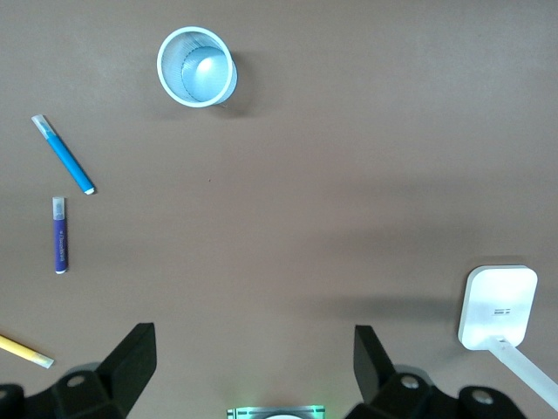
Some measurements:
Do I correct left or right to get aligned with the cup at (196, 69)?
left
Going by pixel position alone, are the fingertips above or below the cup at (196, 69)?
below
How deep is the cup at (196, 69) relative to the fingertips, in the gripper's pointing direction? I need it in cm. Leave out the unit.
35.5
